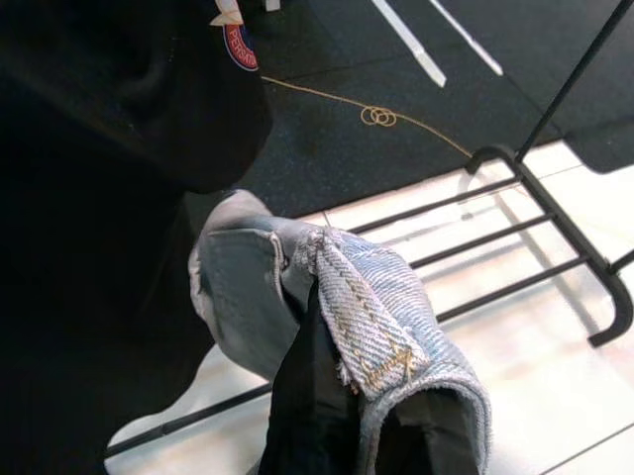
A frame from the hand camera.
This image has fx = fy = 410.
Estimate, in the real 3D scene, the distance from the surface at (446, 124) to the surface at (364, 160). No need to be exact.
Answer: Roughly 0.28 metres.
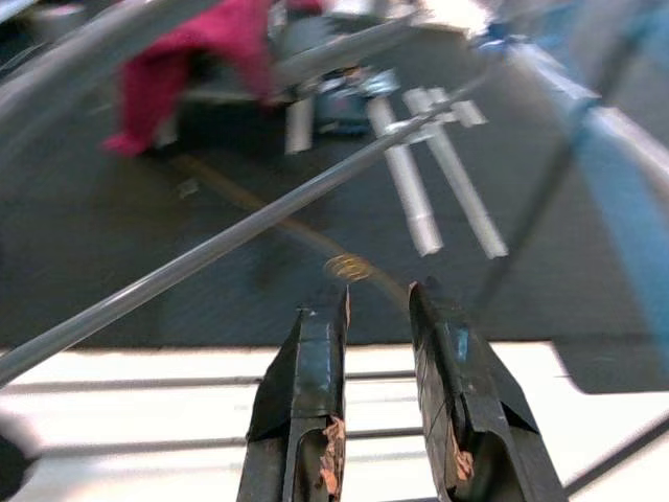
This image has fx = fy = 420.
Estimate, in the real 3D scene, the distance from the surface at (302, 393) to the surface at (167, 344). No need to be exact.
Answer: Roughly 0.93 metres.
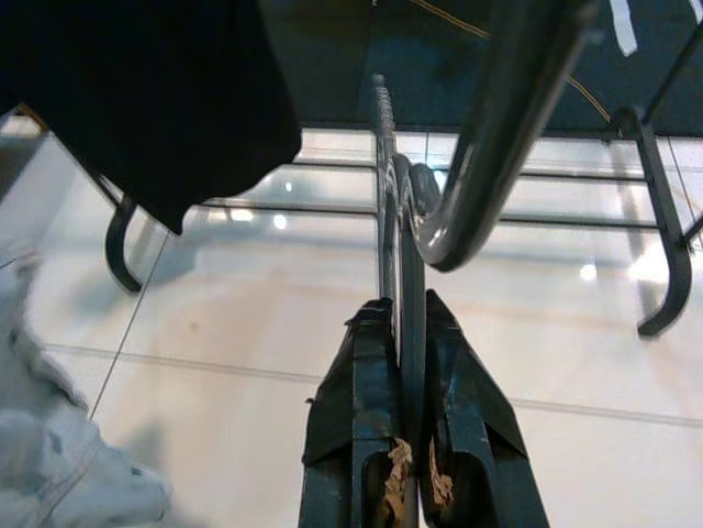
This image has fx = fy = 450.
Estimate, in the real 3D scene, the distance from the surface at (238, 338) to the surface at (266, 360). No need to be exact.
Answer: Roughly 0.07 metres.
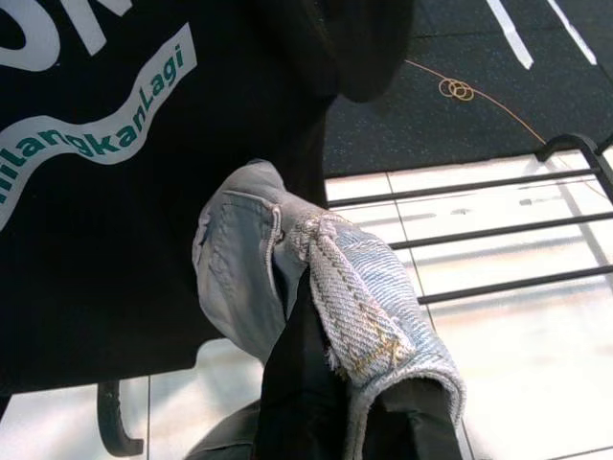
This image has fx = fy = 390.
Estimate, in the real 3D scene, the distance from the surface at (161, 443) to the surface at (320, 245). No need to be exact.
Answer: Roughly 0.75 metres.
